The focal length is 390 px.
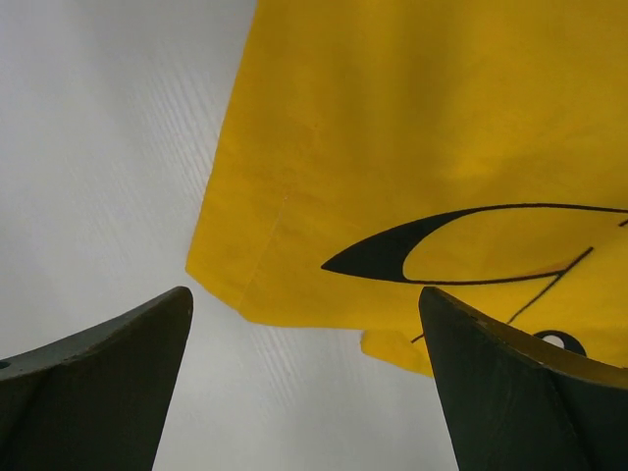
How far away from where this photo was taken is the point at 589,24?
13.2 centimetres

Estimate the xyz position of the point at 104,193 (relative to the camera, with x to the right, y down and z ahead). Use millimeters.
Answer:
(-117, -25, 213)

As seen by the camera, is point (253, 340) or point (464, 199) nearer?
point (464, 199)

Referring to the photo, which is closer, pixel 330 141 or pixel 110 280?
pixel 330 141

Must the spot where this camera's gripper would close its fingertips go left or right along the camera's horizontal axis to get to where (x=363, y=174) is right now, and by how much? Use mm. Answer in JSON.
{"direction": "right", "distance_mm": 27}

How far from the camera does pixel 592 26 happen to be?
0.435ft

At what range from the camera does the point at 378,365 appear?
0.823 ft

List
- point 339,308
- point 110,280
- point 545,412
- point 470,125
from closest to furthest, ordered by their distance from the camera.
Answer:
1. point 545,412
2. point 470,125
3. point 339,308
4. point 110,280

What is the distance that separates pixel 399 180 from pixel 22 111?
0.19 meters

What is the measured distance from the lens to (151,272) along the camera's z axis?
0.24 meters

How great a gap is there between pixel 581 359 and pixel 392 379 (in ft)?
0.61

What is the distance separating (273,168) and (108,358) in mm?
117

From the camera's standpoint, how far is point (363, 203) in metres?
0.19

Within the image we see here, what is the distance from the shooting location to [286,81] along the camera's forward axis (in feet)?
0.53

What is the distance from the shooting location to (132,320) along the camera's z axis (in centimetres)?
10.4

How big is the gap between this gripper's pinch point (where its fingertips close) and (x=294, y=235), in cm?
5.9

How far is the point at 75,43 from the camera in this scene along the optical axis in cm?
17.1

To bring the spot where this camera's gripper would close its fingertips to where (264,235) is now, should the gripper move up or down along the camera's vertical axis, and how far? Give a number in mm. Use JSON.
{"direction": "up", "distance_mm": 22}

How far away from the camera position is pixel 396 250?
0.20 m

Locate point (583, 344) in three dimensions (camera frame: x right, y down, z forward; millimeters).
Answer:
(149, 59, 210)

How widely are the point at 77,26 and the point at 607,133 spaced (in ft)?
0.74

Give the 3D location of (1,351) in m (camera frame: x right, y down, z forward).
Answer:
(-0.271, 0.098, 0.330)

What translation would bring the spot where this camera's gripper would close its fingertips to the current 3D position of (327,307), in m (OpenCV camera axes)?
(0.012, 0.021, 0.079)

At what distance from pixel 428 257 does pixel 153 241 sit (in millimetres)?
156

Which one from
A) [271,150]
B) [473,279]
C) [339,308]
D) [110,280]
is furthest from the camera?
[110,280]

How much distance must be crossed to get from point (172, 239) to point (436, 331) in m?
0.16
